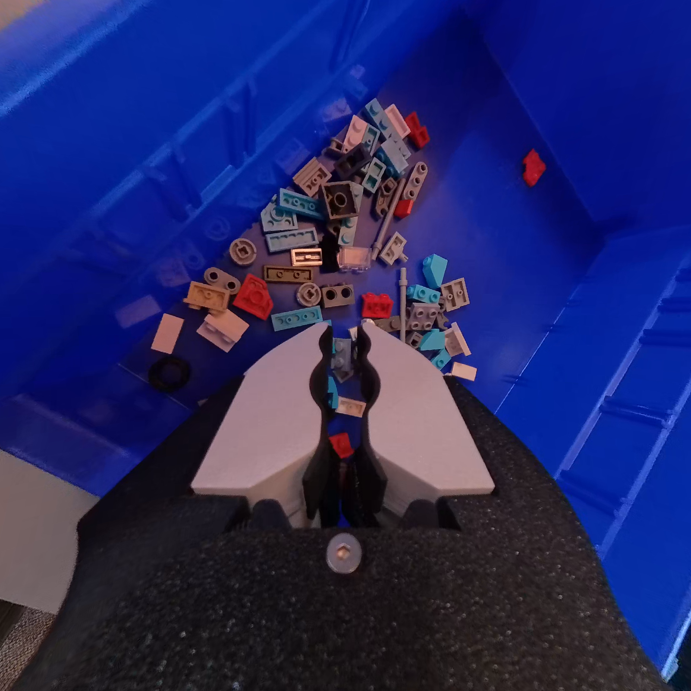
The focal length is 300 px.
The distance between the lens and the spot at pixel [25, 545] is 0.121 metres.
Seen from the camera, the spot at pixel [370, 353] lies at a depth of 0.105 metres.
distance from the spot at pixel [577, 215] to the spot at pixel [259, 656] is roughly 0.277 metres
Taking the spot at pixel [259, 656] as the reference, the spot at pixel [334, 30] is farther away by 0.042 metres.
